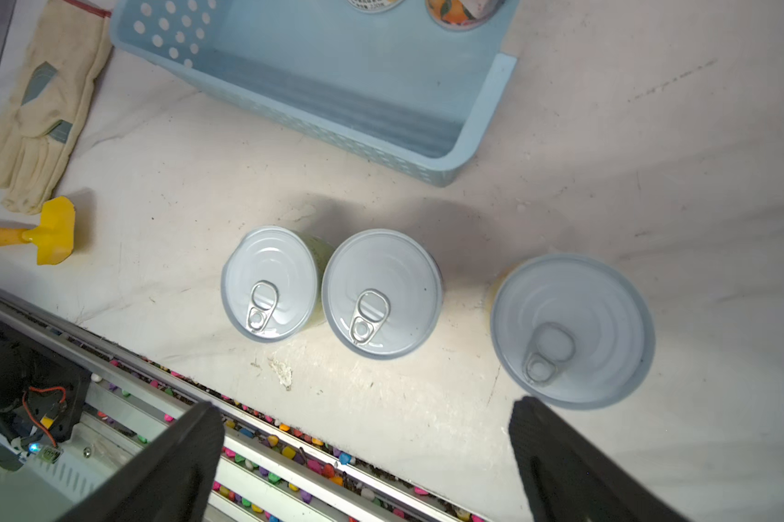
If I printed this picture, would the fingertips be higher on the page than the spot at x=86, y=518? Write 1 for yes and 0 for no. 1.
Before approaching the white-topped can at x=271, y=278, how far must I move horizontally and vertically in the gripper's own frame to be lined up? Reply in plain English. The sideways and vertical offset from the gripper's axis to the white-topped can at x=271, y=278 is 6.5 centimetres to the left and 3.1 centimetres down.
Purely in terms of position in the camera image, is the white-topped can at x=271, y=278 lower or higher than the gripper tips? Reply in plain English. In the camera image, the white-topped can at x=271, y=278 appears higher than the gripper tips.
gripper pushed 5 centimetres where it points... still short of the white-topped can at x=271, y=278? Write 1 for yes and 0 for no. 1
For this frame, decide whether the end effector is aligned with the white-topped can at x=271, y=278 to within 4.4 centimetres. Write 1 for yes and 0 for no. 0
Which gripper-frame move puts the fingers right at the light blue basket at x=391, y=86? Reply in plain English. It's 2.1 centimetres to the right, 7.8 centimetres up and 22.7 centimetres forward.
